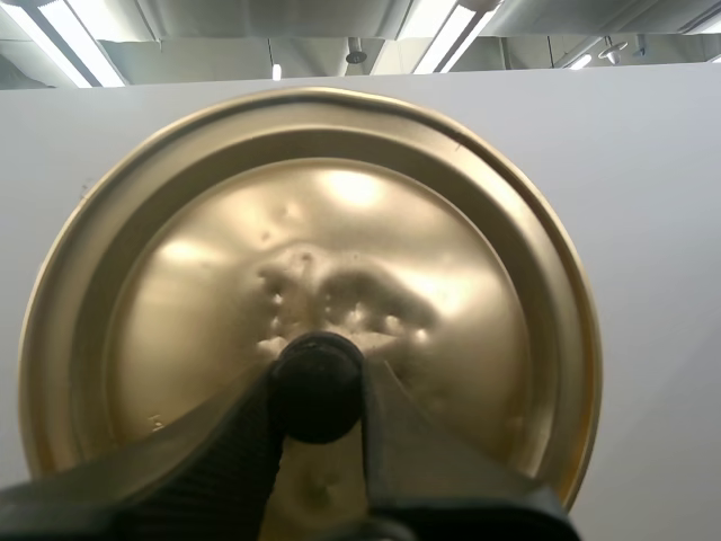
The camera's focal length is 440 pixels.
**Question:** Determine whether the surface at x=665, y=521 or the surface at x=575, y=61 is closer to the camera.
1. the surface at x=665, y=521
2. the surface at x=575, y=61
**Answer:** 1.

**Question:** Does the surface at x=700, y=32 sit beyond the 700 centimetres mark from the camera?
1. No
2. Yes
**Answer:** 1.

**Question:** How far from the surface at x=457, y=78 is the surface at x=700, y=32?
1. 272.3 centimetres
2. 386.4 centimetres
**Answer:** 2.

